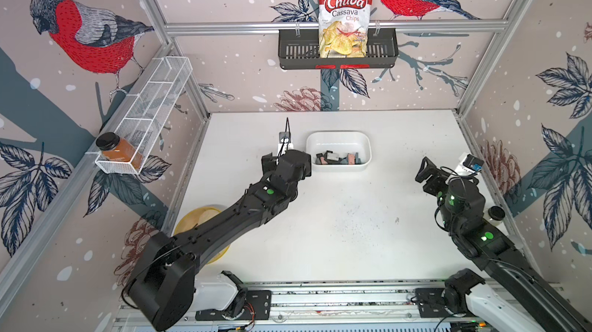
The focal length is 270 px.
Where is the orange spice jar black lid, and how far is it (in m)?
(113, 147), 0.604 m
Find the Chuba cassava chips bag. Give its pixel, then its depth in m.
(343, 4), 0.865 m
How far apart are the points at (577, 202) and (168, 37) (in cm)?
135.6
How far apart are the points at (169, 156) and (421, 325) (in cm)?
98.1
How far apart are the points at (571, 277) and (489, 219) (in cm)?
23.0
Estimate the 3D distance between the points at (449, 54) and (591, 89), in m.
0.489
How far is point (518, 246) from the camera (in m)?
0.741
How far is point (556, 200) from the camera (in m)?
0.781
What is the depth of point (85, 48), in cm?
66.1
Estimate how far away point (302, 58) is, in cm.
94.2
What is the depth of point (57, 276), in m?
0.580
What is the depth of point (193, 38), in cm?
99.9
